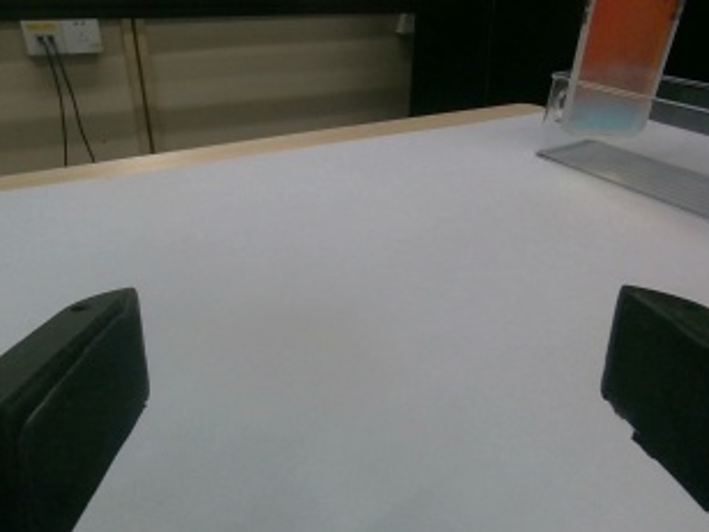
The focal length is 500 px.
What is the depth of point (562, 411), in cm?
20.8
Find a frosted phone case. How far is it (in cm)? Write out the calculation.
Pixel: (627, 26)
Endpoints: (576, 53), (660, 75)
Apparent size = sqrt((660 - 576)^2 + (75 - 53)^2) = 87 px
True size ≈ 7.1 cm
Depth = focal length * true size / apparent size = 500 * 7.1 / 87 = 40.8 cm
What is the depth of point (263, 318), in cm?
25.2
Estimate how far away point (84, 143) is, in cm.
136.2
